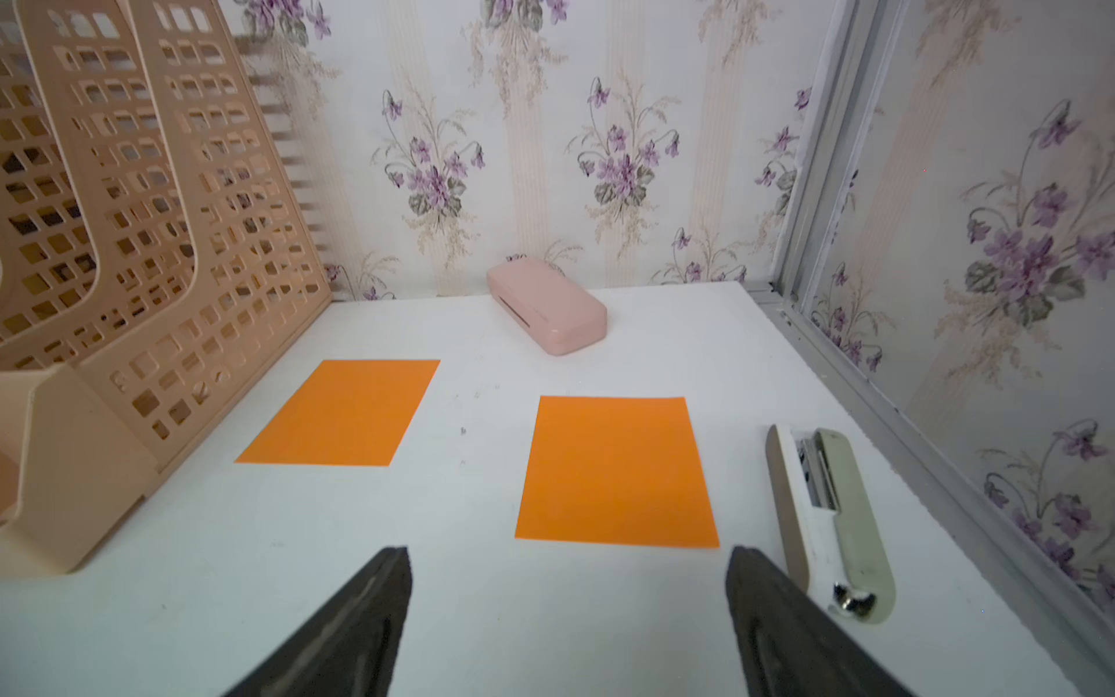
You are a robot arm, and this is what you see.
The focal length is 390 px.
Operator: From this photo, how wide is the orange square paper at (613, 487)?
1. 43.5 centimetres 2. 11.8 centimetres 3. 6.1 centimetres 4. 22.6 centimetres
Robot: 2. 11.8 centimetres
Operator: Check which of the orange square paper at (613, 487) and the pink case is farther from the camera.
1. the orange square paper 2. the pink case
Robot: 2. the pink case
